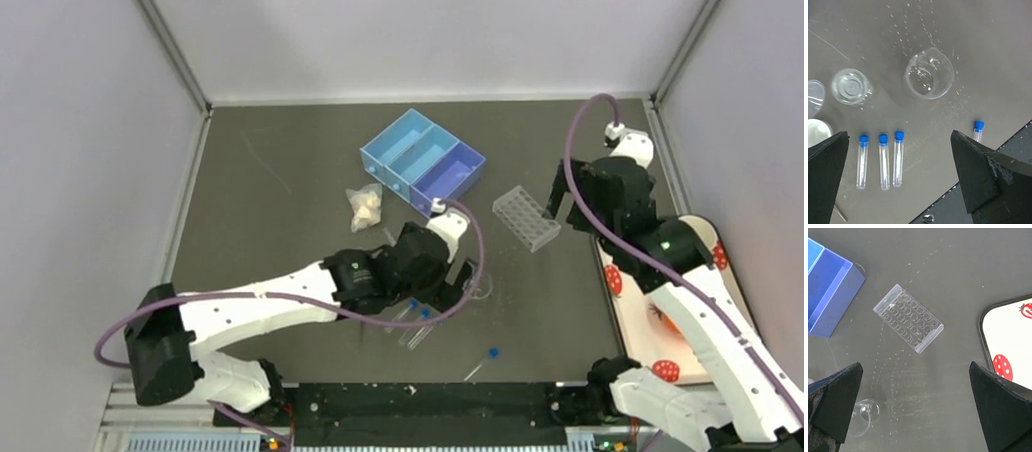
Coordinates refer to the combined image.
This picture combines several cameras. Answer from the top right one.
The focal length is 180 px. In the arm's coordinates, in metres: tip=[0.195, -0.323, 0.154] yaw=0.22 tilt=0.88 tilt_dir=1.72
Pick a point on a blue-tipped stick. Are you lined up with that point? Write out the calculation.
Blue-tipped stick: pixel (978, 130)
Spot straight below the gripper: (893, 125)
Gap right in the image: about 0.135 m
Gap up in the image: about -0.010 m
Image right, in the arm's axes = (cos(yaw), sin(yaw)) = (cos(0.22), sin(0.22)) = (0.976, 0.218)
Image up, in the arm's axes = (-sin(yaw), cos(yaw)) = (-0.218, 0.976)
Move = gap right * image right + gap up * image up = 0.135 * (0.976, 0.218) + (-0.010) * (-0.218, 0.976) = (0.134, 0.020) m
Goal = tip + move = (0.195, -0.323) + (0.134, 0.020) = (0.329, -0.303) m
Distance to move = sqrt(0.134^2 + 0.020^2) = 0.135 m
Lined up (within 0.02 m)? 0.135 >= 0.02, so no
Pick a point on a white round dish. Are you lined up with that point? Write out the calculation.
White round dish: pixel (813, 133)
Spot straight below the gripper: (893, 125)
Gap right in the image: about -0.110 m
Gap up in the image: about -0.008 m
Image right, in the arm's axes = (cos(yaw), sin(yaw)) = (cos(0.22), sin(0.22)) = (0.976, 0.218)
Image up, in the arm's axes = (-sin(yaw), cos(yaw)) = (-0.218, 0.976)
Move = gap right * image right + gap up * image up = -0.110 * (0.976, 0.218) + (-0.008) * (-0.218, 0.976) = (-0.106, -0.032) m
Goal = tip + move = (0.195, -0.323) + (-0.106, -0.032) = (0.089, -0.355) m
Distance to move = sqrt((-0.106)^2 + (-0.032)^2) = 0.111 m
Lined up (within 0.02 m)? 0.111 >= 0.02, so no
